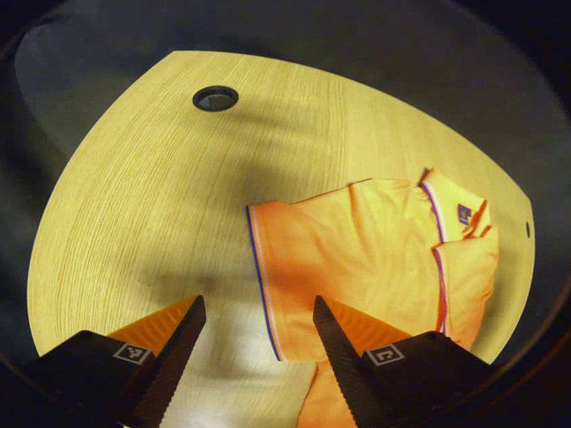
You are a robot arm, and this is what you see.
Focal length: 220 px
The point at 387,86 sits 28 centimetres from the camera.
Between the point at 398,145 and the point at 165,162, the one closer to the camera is the point at 165,162.
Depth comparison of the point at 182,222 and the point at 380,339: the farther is the point at 182,222.
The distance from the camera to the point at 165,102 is 19 centimetres.
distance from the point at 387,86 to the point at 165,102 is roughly 34 centimetres
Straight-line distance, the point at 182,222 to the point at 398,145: 26 centimetres.
